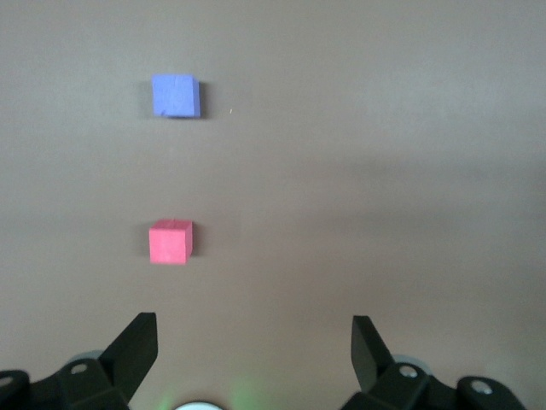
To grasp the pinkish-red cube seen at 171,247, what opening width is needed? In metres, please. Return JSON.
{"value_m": 0.068}
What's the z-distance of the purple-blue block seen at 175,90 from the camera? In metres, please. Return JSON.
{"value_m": 0.494}
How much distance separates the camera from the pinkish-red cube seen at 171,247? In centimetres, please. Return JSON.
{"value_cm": 55.1}
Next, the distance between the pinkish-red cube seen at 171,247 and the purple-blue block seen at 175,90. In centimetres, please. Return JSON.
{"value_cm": 25.0}
